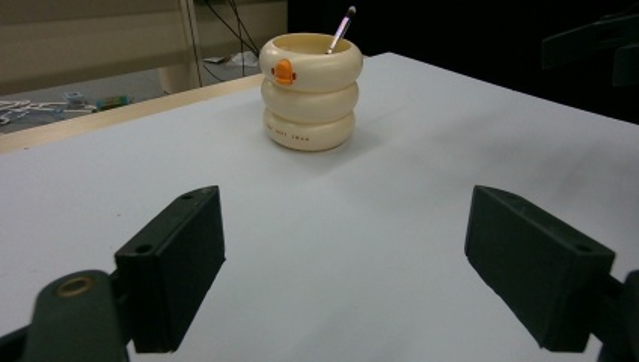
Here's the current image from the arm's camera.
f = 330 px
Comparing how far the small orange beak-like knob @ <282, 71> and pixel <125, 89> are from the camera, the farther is pixel <125, 89>.
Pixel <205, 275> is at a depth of 0.082 m.
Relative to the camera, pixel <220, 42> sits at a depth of 1.570 m.
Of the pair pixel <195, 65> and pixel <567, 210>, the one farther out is pixel <195, 65>.
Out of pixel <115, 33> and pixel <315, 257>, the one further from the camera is pixel <115, 33>.
